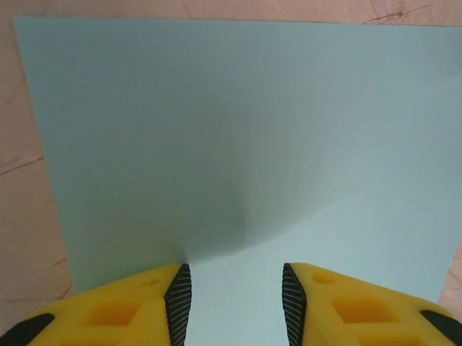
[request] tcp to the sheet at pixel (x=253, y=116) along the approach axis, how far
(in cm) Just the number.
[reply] 1.3
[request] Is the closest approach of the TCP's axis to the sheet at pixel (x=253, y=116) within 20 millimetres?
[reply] no
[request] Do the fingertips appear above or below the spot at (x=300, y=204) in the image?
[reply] below
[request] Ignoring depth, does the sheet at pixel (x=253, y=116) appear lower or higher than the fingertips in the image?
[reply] higher
